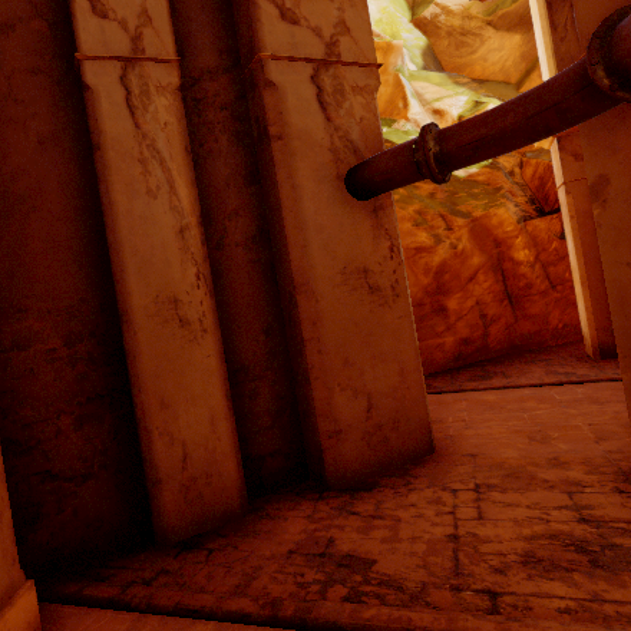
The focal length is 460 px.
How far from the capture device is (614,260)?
508 cm

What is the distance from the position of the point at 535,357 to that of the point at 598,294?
220 centimetres

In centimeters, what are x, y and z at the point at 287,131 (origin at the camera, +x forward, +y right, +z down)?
(595, -39, -246)

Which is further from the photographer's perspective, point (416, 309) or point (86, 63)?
point (416, 309)

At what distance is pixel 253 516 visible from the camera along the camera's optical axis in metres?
5.76

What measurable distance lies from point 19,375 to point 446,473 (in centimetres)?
537

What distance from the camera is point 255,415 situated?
629cm

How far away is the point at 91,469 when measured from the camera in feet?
17.2

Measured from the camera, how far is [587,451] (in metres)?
6.44

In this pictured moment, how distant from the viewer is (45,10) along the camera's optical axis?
5.06m

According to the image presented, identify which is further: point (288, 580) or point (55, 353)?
point (55, 353)

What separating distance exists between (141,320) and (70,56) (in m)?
3.37

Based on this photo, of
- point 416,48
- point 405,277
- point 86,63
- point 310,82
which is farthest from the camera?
point 416,48

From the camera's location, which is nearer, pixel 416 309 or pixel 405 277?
pixel 405 277

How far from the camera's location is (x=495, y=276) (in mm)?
13369

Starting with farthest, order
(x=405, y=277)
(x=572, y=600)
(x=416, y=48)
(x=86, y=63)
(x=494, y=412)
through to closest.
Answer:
(x=416, y=48) > (x=494, y=412) > (x=405, y=277) > (x=86, y=63) > (x=572, y=600)

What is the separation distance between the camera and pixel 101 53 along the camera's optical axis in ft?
16.6

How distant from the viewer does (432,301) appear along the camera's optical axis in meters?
12.3

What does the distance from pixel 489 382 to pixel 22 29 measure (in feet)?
34.1

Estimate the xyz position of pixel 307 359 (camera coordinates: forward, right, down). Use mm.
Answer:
(6147, -138, 562)

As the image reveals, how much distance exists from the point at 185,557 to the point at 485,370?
8.82 meters

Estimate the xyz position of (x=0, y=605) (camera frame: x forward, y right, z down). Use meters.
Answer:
(3.65, -2.59, 2.37)

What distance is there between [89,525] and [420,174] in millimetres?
5706
